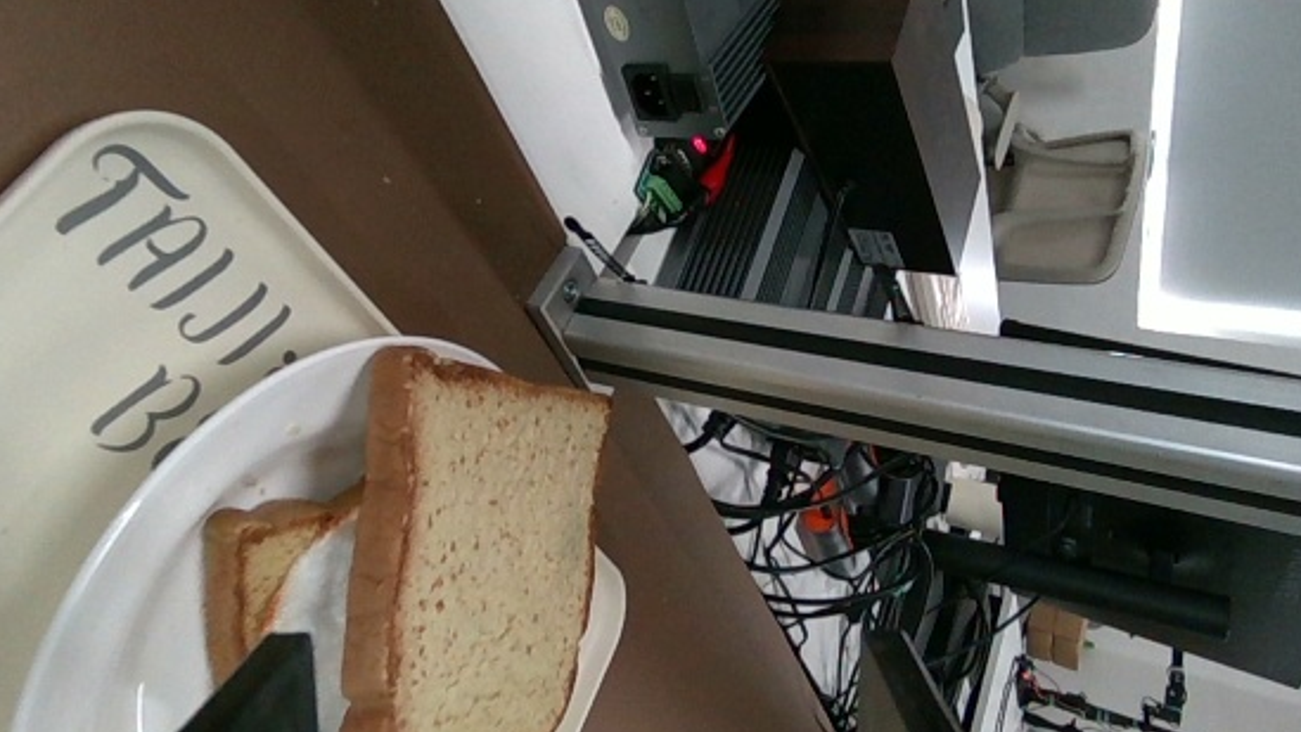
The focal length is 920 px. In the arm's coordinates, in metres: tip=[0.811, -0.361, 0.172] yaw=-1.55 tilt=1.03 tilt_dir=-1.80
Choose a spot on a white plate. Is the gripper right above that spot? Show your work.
White plate: pixel (122, 664)
Spot straight below the gripper: (78, 440)
Gap right in the picture: about -0.001 m
Gap up in the picture: about -0.072 m
Picture right, in the arm's axes = (cos(yaw), sin(yaw)) = (cos(-1.55), sin(-1.55)) = (0.021, -1.000)
Picture up, in the arm's axes = (-sin(yaw), cos(yaw)) = (1.000, 0.021)
Move = gap right * picture right + gap up * picture up = -0.001 * (0.021, -1.000) + (-0.072) * (1.000, 0.021) = (-0.072, -0.001) m
Goal = tip + move = (0.811, -0.361) + (-0.072, -0.001) = (0.739, -0.362) m
Length of the move = sqrt((-0.072)^2 + (-0.001)^2) = 0.072 m
Lined up (within 0.02 m)? 0.072 >= 0.02, so no
